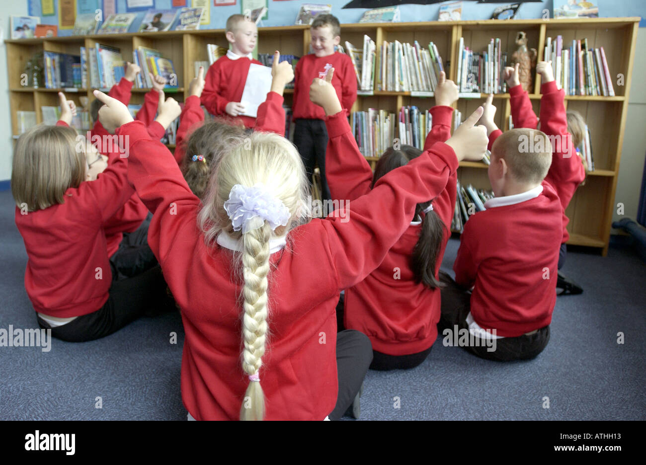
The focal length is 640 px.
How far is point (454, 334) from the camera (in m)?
1.770
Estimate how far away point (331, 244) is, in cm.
115.9
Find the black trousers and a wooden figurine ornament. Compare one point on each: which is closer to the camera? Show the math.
Black trousers: pixel (118, 307), depth: about 178.7 cm
Wooden figurine ornament: pixel (524, 61), depth: about 252.0 cm
Depths: 178.7 < 252.0
Closer to the camera: black trousers
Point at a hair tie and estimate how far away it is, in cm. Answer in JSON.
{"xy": [254, 208], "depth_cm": 108.4}
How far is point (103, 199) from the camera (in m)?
1.637
